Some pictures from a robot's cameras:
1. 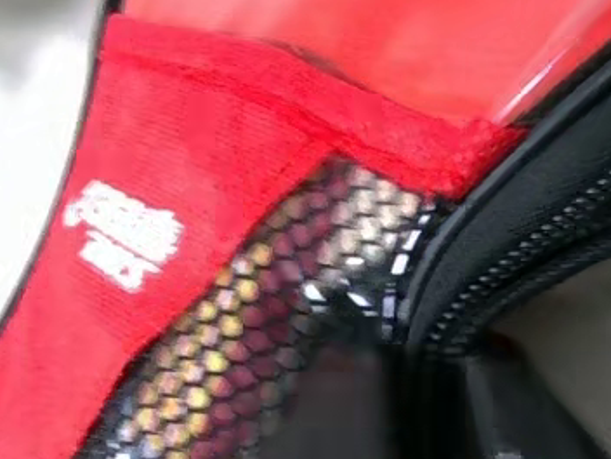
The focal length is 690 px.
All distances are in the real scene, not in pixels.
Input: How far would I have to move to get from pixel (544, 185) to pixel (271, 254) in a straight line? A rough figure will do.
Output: about 4 cm
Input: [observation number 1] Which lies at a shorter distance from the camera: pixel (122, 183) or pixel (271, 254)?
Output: pixel (271, 254)
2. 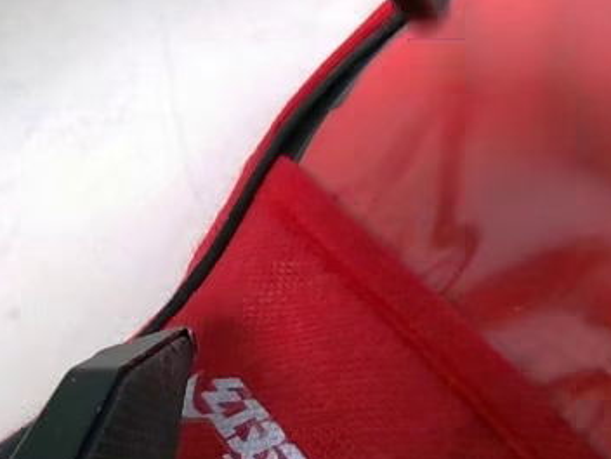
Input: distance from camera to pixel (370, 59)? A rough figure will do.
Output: about 17 cm
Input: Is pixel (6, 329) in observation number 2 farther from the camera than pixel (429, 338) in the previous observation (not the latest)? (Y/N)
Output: Y
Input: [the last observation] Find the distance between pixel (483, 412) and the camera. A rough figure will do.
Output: about 10 cm
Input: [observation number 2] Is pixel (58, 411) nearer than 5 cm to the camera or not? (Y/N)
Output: N
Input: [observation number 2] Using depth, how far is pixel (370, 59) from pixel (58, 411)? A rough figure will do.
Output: about 12 cm
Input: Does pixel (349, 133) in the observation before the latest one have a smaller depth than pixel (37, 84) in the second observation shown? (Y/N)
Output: Y
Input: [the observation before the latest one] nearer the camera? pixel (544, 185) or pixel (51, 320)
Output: pixel (544, 185)
